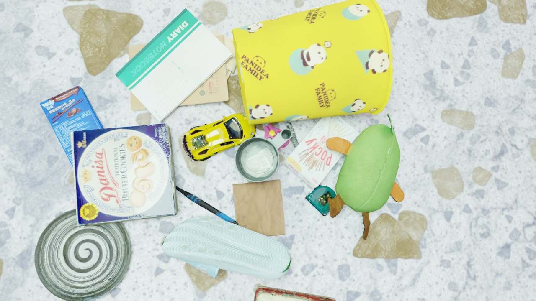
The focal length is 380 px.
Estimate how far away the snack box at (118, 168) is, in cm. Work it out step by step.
Edges: (74, 178), (173, 170)
Actual size ≈ 19.3 cm
Size in the image = √((173 - 74)² + (178 - 170)²) = 99 px
Distance from the camera = focal length · actual size / size in the image = 380 · 19.3 / 99 = 74.1 cm
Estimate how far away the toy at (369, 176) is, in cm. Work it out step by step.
Edges: (388, 115), (364, 239)
Actual size ≈ 25.7 cm
Size in the image = √((388 - 364)² + (239 - 115)²) = 126 px
Distance from the camera = focal length · actual size / size in the image = 380 · 25.7 / 126 = 77.5 cm
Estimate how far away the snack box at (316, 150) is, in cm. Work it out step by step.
Edges: (345, 121), (299, 177)
Actual size ≈ 15.2 cm
Size in the image = √((345 - 299)² + (177 - 121)²) = 72 px
Distance from the camera = focal length · actual size / size in the image = 380 · 15.2 / 72 = 80.2 cm
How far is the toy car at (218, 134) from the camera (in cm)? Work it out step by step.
Edges: (187, 153), (254, 125)
Actual size ≈ 15.2 cm
Size in the image = √((254 - 187)² + (153 - 125)²) = 73 px
Distance from the camera = focal length · actual size / size in the image = 380 · 15.2 / 73 = 79.1 cm
